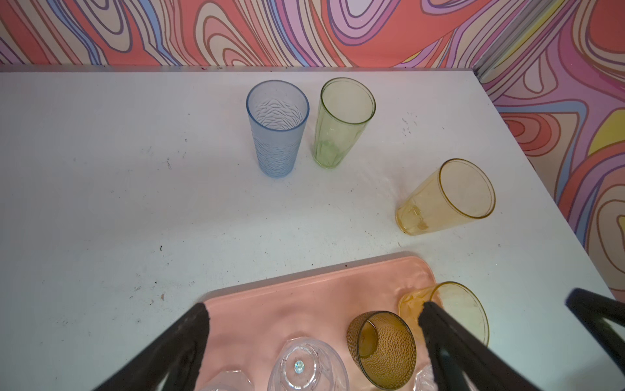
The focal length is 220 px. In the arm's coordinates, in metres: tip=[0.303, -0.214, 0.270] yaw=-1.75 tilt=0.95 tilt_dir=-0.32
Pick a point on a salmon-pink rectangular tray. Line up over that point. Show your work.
Salmon-pink rectangular tray: pixel (311, 306)
Going straight down, the gripper lands at: (277, 313)
Offset right in the picture: about 0.049 m
Offset up in the picture: about 0.009 m
Picture right, in the arm's axes = (cos(yaw), sin(yaw)) = (cos(-1.75), sin(-1.75)) = (-0.178, -0.984)
Picture up, in the arm's axes = (-sin(yaw), cos(yaw)) = (0.984, -0.178)
Move = offset right * picture right + offset up * picture up = 0.049 * (-0.178, -0.984) + 0.009 * (0.984, -0.178) = (0.000, -0.050) m
New position = tip + move = (0.303, -0.214) + (0.000, -0.050) = (0.303, -0.264) m
Length of the move = sqrt(0.000^2 + (-0.050)^2) = 0.050 m
Lined up already (within 0.02 m)? 0.050 >= 0.02, so no
